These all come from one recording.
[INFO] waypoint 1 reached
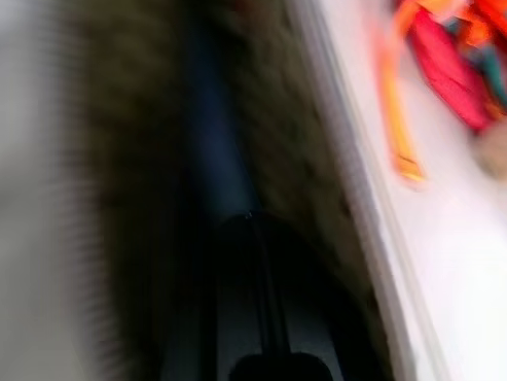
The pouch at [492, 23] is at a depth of 15.5 inches.
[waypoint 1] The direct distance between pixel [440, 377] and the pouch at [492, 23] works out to 12.9 inches.
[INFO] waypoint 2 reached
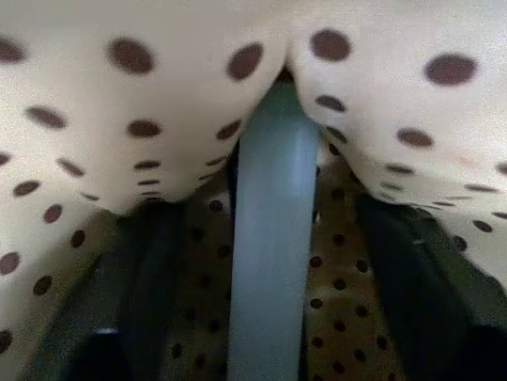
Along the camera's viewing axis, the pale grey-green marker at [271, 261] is 3.5 inches out.
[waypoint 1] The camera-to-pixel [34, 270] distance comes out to 5.1 inches.
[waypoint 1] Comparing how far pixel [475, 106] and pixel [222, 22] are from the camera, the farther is pixel [475, 106].
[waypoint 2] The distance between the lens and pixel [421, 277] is 2.7 inches.
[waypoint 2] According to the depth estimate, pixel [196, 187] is 3.3 inches from the camera.
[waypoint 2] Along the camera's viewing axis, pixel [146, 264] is 2.8 inches out.
